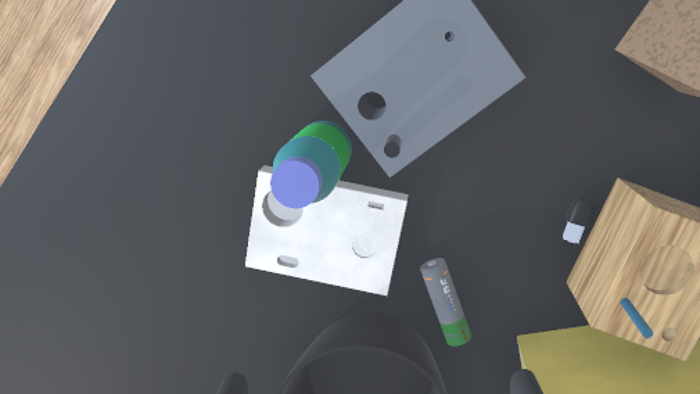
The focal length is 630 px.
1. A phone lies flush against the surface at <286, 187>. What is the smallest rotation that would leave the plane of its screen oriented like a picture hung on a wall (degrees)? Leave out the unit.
90
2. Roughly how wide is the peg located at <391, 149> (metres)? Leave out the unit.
0.010
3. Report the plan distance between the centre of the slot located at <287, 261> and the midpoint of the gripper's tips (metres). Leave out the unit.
0.152
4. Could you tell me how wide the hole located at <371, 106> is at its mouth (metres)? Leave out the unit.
0.019
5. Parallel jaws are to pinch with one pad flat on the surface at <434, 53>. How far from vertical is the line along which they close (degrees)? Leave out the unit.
0
